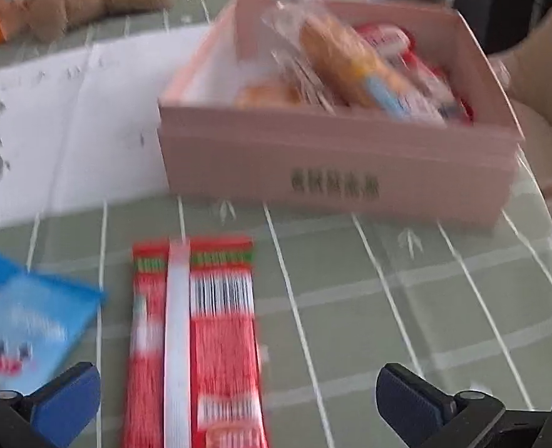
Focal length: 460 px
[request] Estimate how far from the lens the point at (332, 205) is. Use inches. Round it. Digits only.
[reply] 10
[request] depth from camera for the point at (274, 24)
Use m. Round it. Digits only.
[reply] 0.34
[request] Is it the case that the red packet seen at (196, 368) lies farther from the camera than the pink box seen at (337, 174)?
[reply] No.
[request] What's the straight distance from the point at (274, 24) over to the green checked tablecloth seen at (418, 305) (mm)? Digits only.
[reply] 234
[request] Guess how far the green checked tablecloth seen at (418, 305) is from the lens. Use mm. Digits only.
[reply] 224
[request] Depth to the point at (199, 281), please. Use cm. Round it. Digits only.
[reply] 22
